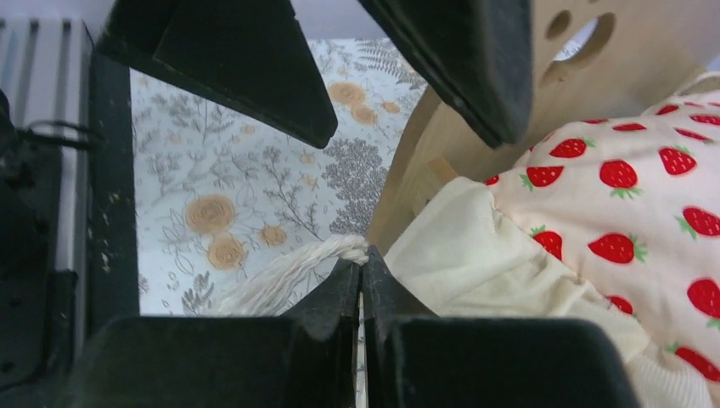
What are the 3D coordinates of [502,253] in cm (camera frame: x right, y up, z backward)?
(5.8, -1.9, -15.2)

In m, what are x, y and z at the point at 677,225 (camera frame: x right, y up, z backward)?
(0.131, -0.007, -0.152)

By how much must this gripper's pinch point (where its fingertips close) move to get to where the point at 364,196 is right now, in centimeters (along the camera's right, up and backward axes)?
(0.2, 2.9, -19.5)

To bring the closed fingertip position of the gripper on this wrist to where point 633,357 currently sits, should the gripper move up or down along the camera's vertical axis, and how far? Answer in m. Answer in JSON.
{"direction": "down", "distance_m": 0.041}

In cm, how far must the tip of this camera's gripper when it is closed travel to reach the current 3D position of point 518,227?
8.3

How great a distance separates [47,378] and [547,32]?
339 mm

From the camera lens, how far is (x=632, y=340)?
0.151 metres

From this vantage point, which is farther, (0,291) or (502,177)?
(0,291)

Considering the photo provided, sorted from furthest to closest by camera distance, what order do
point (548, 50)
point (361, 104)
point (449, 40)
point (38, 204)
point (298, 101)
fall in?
point (361, 104) → point (38, 204) → point (548, 50) → point (298, 101) → point (449, 40)

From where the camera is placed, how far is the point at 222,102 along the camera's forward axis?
0.122 meters

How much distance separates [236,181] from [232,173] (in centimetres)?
1.0

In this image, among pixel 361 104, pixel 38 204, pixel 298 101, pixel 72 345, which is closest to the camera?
pixel 298 101

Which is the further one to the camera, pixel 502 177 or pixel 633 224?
pixel 502 177

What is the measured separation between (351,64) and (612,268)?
1.317 feet

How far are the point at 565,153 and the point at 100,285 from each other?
0.316m

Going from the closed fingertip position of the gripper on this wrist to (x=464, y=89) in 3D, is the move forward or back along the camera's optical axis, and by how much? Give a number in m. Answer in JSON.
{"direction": "back", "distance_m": 0.077}

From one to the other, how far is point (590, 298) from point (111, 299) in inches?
11.59

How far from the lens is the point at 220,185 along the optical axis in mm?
323

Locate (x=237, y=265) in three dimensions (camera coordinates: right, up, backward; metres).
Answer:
(-0.097, -0.044, -0.281)

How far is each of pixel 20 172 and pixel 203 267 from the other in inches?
6.49

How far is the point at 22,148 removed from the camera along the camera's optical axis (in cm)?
29.8

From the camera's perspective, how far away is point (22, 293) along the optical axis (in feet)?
0.773

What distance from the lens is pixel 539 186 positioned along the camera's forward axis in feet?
0.594

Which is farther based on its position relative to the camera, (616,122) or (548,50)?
(616,122)

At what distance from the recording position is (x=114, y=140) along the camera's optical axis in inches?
13.32

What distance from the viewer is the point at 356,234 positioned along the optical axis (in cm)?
31.8

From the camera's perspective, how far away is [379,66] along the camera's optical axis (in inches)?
19.08
